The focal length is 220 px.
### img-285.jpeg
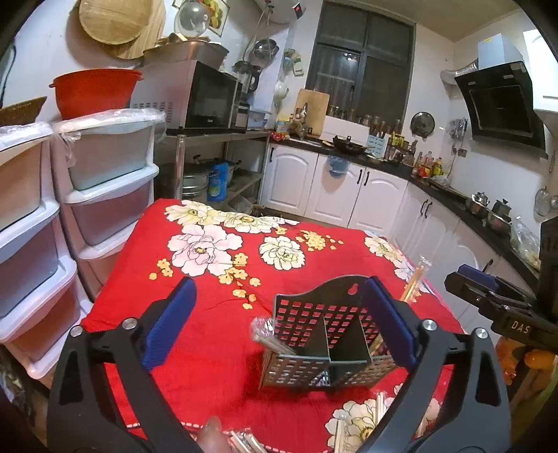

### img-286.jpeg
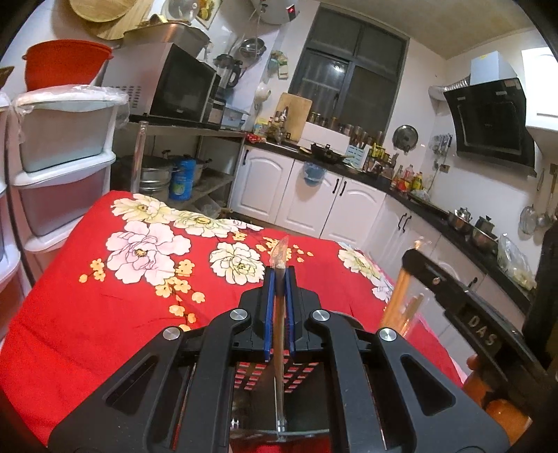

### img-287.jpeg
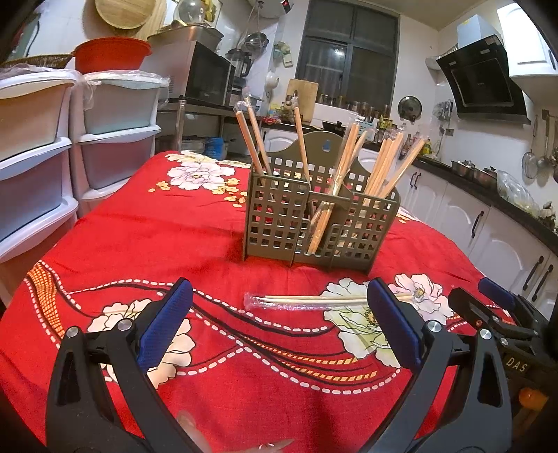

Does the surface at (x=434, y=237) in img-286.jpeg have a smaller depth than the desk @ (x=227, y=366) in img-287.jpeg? no
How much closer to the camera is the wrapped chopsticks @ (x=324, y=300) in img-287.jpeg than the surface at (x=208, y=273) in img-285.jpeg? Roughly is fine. 0.2 m
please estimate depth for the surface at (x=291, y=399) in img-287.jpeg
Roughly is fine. 0.1 m
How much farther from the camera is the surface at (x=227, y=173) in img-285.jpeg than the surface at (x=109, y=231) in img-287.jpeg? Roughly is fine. 0.8 m
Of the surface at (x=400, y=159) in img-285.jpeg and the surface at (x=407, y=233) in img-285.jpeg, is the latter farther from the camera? no
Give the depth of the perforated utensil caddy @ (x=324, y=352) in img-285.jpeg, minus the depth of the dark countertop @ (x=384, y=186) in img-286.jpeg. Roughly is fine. -1.5 m
